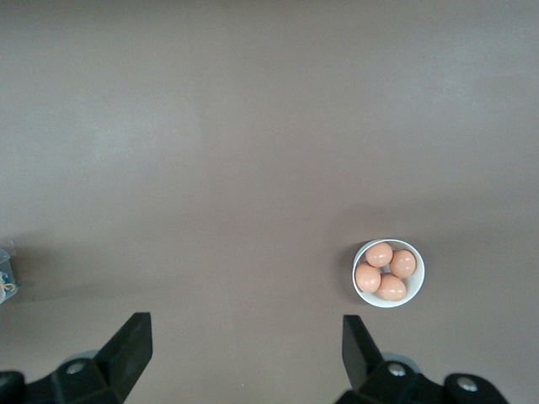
Q: Placing a thin print of this photo face down on a lightbox and looking down through the paper, which side would the white bowl seen at (414,281) appear on: left or right?
A: left
Q: Which half of the photo could you skip when looking for the brown egg seen at (367,275), left or right?
A: left
Q: Would the left arm have the shorter reach to the brown egg seen at (367,275), if arms stood at the photo's left and right edges?
A: no
